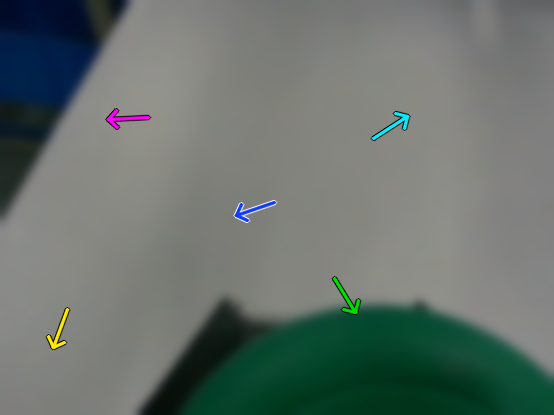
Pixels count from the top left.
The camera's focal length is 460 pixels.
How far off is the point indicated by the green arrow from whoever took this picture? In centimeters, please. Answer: 7.6 cm
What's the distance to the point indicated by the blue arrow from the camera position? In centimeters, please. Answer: 30.9 cm
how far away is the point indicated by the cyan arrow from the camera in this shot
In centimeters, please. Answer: 37.3 cm
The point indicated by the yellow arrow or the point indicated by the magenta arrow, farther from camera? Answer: the point indicated by the magenta arrow
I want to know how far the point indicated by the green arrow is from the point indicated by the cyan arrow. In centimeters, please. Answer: 32.4 cm
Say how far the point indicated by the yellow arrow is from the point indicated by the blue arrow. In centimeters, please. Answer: 13.2 cm
